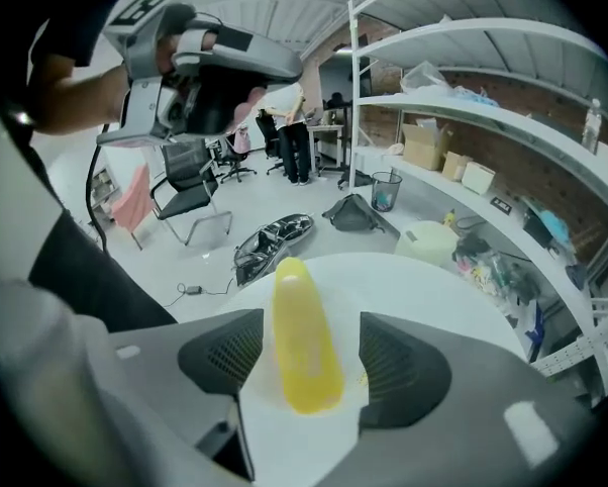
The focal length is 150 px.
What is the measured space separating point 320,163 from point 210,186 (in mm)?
2158

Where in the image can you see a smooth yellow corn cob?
(305, 335)

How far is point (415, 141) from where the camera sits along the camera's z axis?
666 millimetres

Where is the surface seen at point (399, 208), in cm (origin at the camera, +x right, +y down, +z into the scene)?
(79.3, -28.7, 111.3)

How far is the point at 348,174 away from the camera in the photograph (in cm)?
181.2

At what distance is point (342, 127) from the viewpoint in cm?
190.9

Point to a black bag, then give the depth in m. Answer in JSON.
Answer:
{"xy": [274, 238], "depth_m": 1.055}

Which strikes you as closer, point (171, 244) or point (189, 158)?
point (189, 158)

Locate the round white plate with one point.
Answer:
[428, 296]

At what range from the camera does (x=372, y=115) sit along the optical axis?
4.806 feet

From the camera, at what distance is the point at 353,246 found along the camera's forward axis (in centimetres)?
112.7

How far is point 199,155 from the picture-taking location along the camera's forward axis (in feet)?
3.617

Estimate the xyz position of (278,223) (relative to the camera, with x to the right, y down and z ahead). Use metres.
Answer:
(-0.204, -0.155, 1.186)

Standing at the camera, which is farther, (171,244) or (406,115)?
(171,244)

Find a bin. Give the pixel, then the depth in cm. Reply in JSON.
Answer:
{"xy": [385, 189], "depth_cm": 98.3}

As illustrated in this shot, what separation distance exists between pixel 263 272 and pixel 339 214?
784mm

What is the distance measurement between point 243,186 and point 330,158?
1790mm

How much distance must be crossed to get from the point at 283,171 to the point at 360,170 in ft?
4.305

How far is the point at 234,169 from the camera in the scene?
2538mm

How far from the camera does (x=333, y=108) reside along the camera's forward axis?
5.161 feet

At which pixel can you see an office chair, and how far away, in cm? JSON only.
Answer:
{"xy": [187, 184], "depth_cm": 120.2}

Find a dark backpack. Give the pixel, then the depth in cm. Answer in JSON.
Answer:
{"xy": [353, 211], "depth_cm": 124.8}

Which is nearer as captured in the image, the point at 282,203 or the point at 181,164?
the point at 181,164
